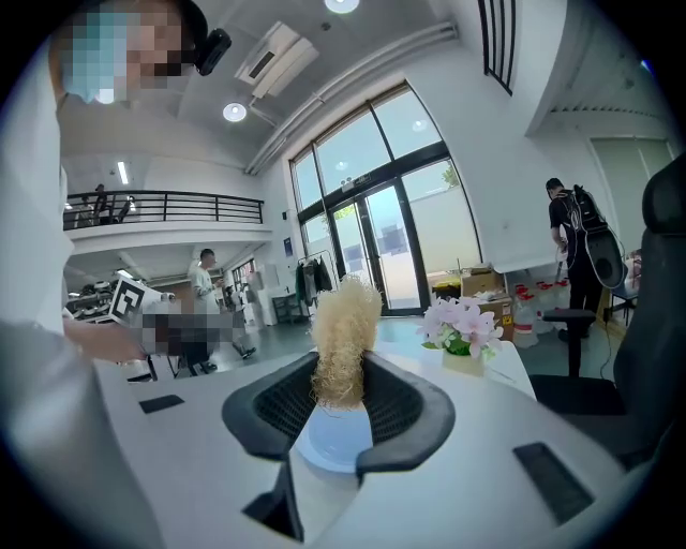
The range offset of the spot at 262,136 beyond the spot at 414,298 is 3.8 feet.
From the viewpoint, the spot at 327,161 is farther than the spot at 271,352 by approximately 3.1 feet.
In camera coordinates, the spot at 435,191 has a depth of 7.1 feet.
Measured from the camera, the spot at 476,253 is 6.3 feet away.
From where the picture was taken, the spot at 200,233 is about 9.5 feet away.
